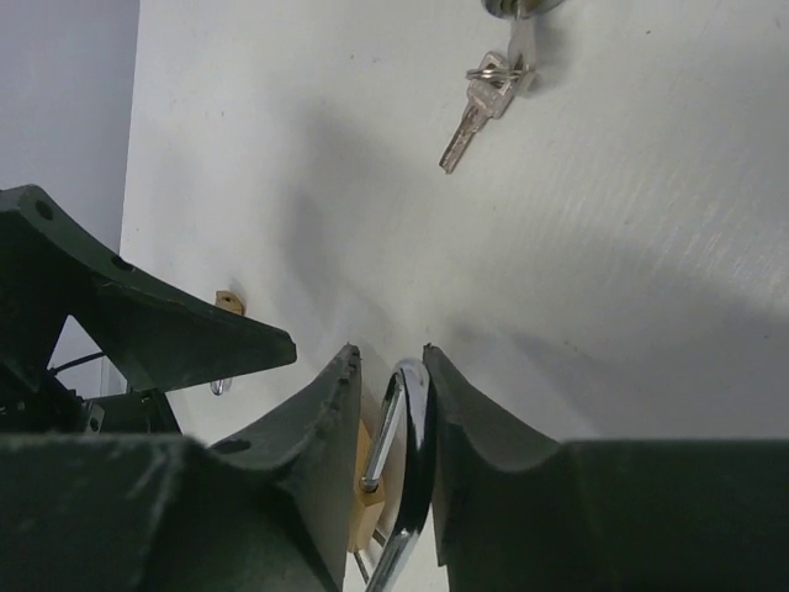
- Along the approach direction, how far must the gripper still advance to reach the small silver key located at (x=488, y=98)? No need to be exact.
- Roughly 7 centimeters
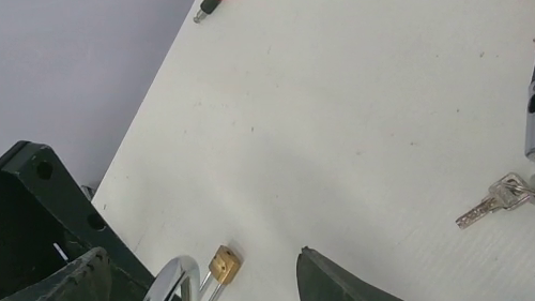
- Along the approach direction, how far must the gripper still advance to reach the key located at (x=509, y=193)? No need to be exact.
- Roughly 7 centimeters
